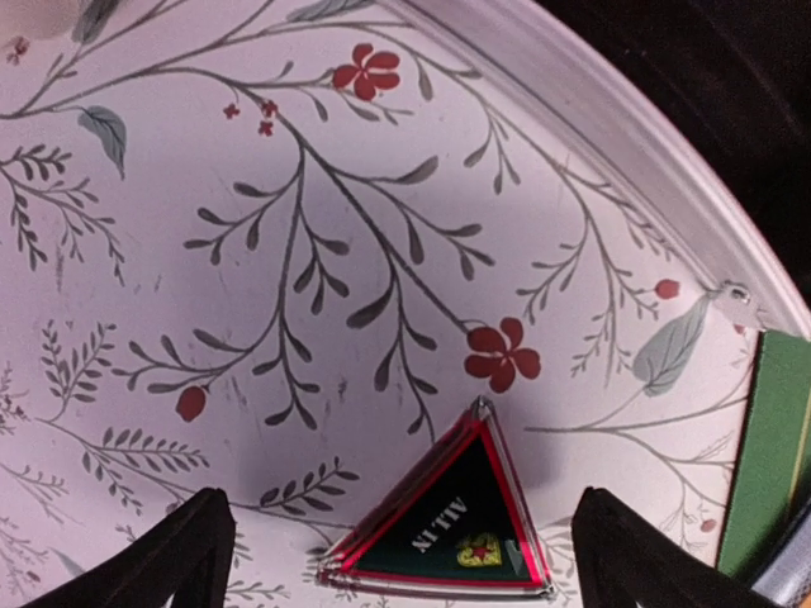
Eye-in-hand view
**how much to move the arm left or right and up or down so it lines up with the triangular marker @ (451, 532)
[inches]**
0.5 inches right, 0.4 inches down

